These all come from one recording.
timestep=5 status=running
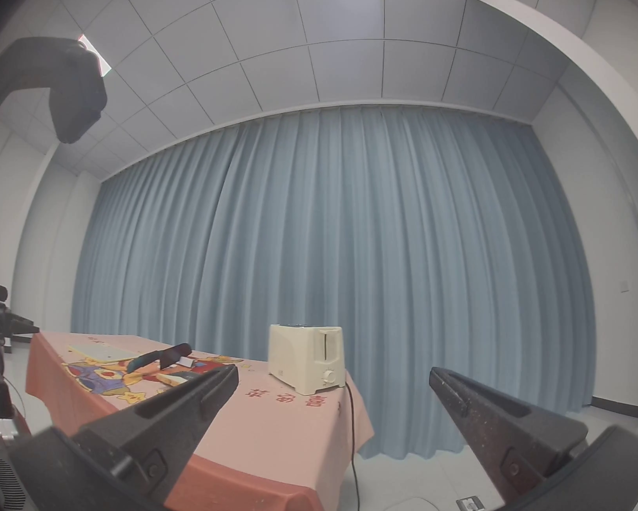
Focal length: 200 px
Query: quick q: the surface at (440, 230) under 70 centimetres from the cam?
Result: No.
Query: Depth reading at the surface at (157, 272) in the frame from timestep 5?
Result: 156 centimetres from the camera.
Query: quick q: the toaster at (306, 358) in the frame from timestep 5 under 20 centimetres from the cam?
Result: No.
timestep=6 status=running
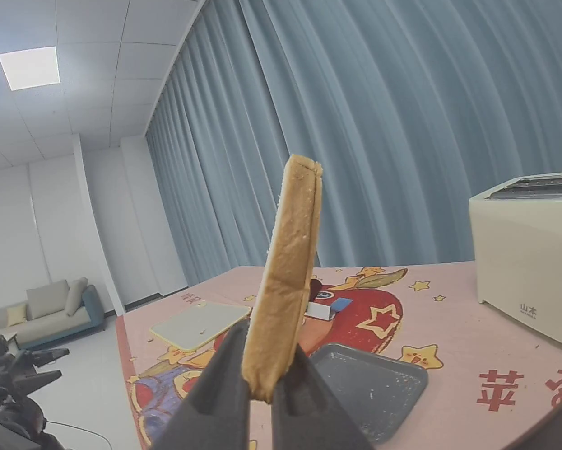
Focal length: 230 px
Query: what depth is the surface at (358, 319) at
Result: The camera is 39 centimetres from the surface at (358, 319).
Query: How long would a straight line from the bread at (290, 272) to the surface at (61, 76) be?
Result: Somewhere around 294 centimetres.
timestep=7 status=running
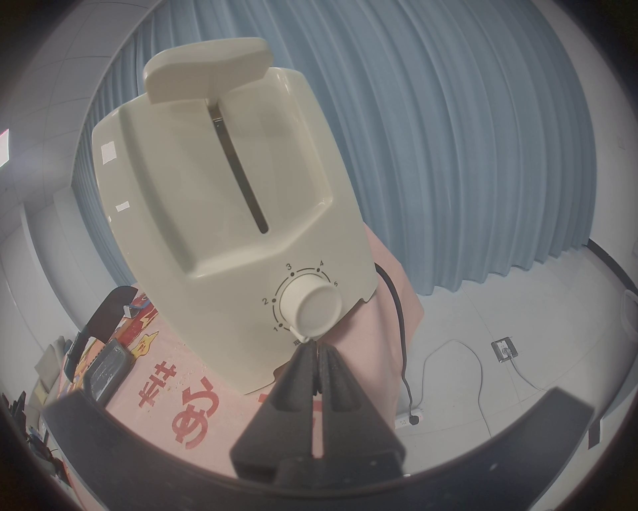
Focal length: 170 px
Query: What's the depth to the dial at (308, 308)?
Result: The dial at (308, 308) sits about 8 centimetres away.
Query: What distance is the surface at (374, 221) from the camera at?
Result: Somewhere near 84 centimetres.
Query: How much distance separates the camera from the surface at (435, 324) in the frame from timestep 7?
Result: The camera is 80 centimetres from the surface at (435, 324) in the frame from timestep 7.
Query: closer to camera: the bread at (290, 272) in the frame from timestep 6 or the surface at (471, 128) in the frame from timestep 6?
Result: The bread at (290, 272) in the frame from timestep 6 is in front.
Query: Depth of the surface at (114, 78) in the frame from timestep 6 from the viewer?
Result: I'd estimate 188 centimetres.
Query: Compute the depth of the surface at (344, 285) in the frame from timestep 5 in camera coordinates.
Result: Its depth is about 120 centimetres.
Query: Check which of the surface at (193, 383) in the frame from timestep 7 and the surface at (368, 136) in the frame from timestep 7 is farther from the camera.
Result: The surface at (368, 136) in the frame from timestep 7 is farther.
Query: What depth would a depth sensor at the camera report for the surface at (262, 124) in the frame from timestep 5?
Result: Estimated at 177 centimetres.
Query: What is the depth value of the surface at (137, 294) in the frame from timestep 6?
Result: Depth: 323 centimetres.
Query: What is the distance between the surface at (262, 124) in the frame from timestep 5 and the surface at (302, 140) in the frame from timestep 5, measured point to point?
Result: 52 centimetres or so.
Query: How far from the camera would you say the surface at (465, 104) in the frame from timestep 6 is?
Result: Somewhere near 65 centimetres.
